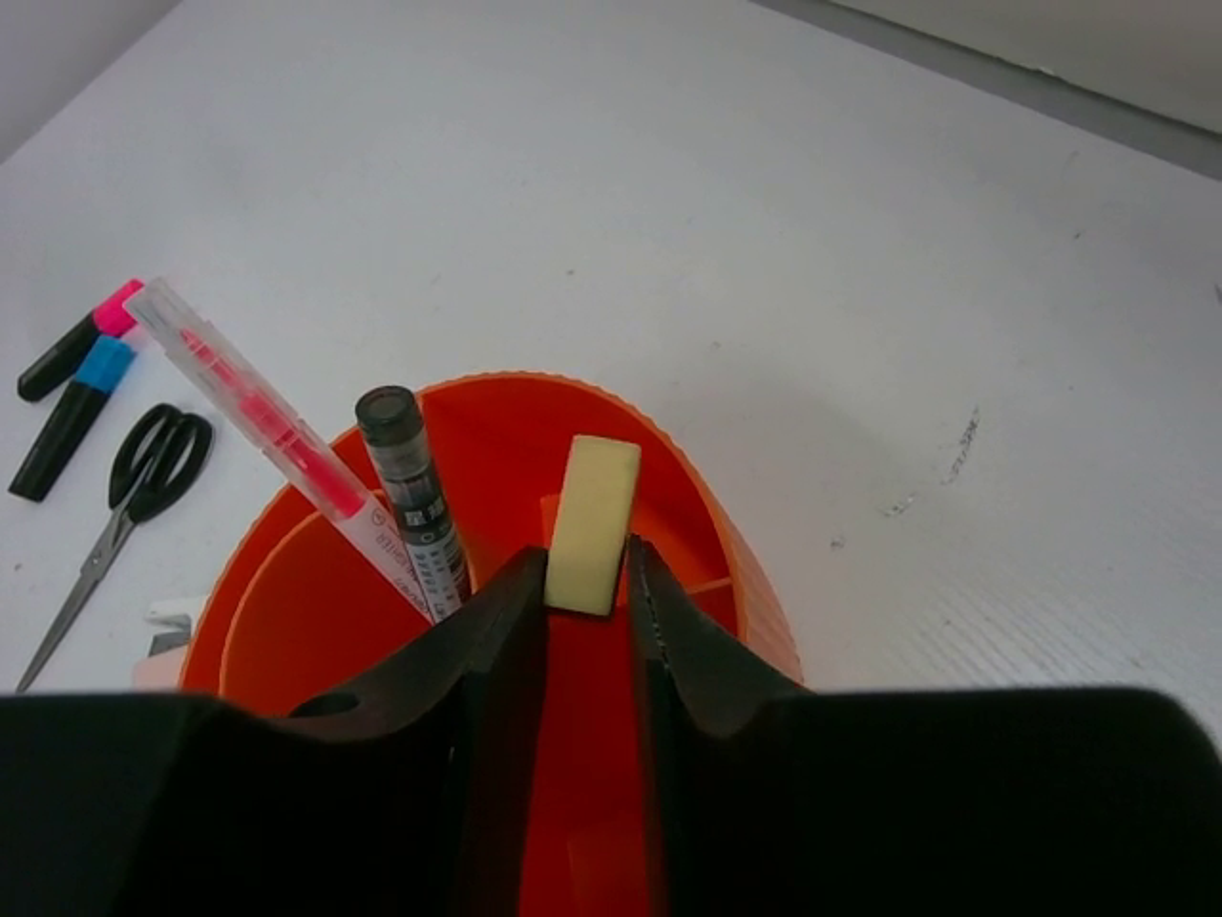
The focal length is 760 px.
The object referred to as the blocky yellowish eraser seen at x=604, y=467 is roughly 0.031 m long.
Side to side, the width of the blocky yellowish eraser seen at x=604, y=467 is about 0.013 m.
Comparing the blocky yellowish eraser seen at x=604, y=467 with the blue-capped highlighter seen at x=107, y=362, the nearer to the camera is the blocky yellowish eraser.
